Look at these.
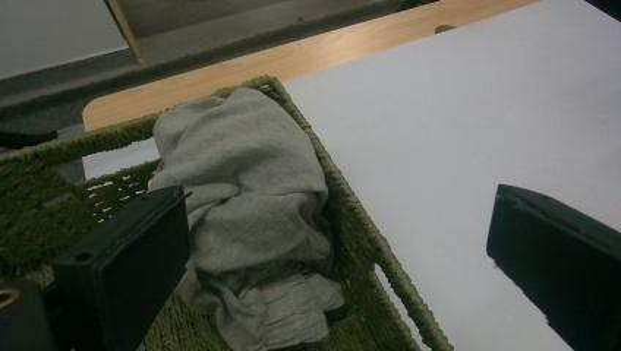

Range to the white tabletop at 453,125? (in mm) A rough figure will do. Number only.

383

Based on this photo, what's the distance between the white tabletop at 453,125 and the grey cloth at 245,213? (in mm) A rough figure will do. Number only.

310

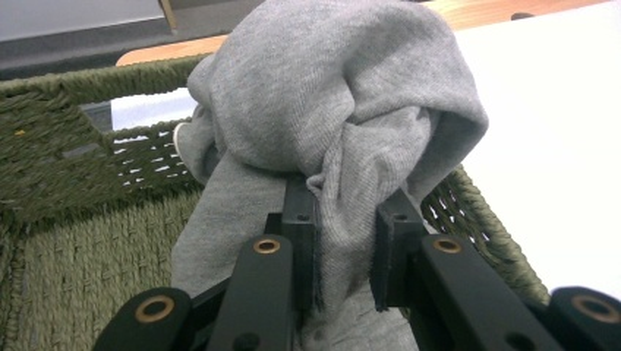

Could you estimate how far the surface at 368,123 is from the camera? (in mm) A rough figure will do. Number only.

88

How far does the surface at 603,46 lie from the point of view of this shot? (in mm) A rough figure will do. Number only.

400

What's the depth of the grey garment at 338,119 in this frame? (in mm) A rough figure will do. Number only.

85

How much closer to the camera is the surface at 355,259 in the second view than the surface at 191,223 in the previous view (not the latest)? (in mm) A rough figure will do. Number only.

75

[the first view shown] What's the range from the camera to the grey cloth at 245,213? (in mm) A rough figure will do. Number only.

166

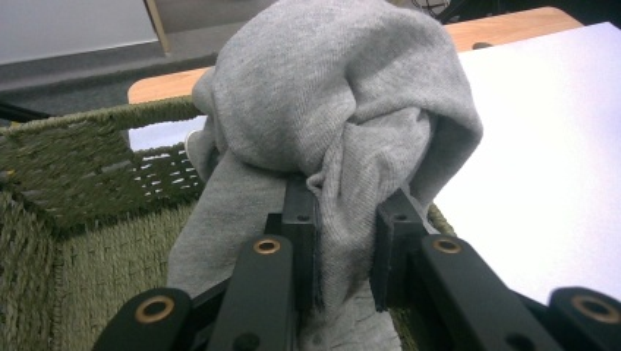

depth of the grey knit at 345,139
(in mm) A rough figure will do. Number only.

89

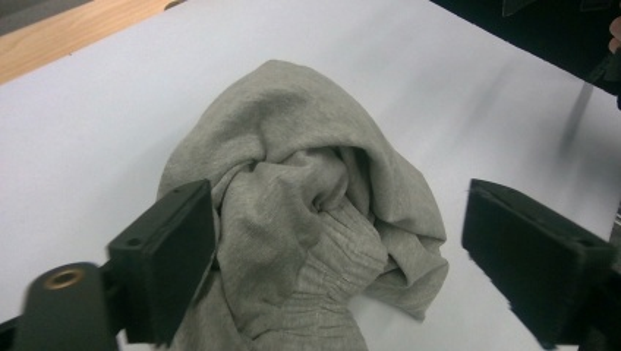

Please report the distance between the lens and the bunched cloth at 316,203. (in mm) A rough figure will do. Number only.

152

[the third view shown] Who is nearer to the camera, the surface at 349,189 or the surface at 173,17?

surface at 349,189

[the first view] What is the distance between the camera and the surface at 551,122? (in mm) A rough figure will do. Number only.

392

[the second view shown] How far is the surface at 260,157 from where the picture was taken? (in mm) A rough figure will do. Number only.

95

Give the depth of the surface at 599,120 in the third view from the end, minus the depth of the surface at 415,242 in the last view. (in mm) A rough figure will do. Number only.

126

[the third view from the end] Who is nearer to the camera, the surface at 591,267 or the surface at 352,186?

surface at 352,186

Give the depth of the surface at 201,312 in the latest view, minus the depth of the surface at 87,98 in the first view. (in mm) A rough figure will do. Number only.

-1136

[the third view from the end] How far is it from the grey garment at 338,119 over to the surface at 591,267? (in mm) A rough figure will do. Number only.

283

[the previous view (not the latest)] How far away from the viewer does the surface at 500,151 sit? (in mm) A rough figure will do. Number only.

375

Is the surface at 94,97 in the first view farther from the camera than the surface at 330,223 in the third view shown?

Yes.

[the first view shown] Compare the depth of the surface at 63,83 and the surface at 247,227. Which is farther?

surface at 63,83

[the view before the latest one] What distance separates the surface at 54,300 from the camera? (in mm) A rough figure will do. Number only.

237

